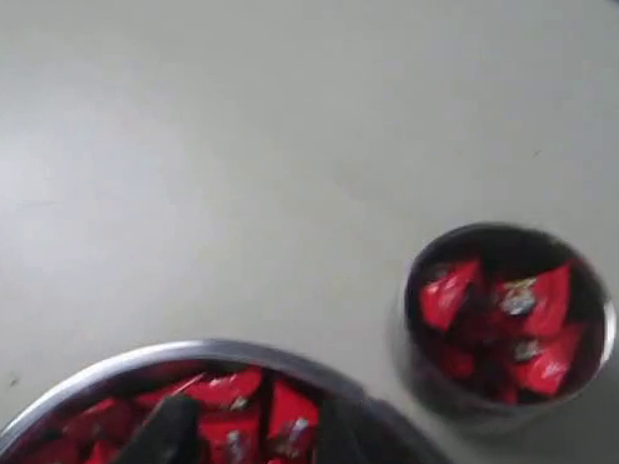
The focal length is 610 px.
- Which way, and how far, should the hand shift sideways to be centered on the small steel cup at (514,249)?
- 9.2 centimetres right
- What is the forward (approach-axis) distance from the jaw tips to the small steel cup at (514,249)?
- about 10.7 centimetres
